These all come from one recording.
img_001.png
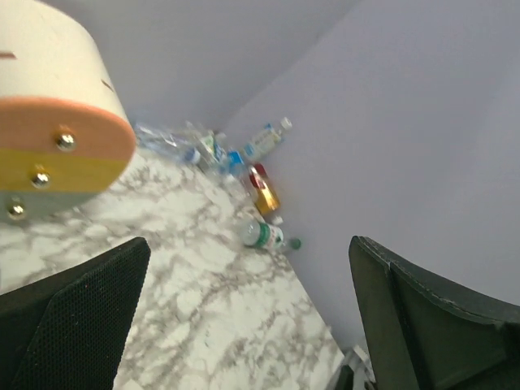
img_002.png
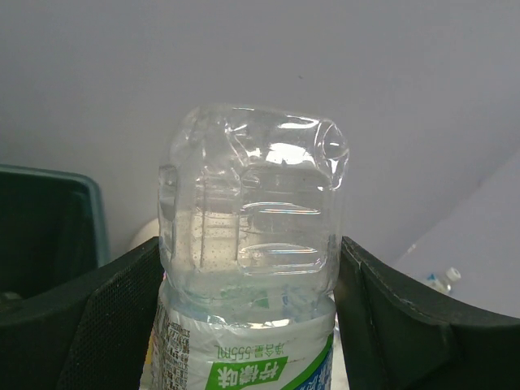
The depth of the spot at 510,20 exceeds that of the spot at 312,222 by 35.3 cm.
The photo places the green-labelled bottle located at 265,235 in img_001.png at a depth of 86.8 cm.
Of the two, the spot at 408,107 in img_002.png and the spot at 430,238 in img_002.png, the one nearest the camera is the spot at 408,107 in img_002.png.
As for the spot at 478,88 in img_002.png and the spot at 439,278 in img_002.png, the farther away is the spot at 439,278 in img_002.png.
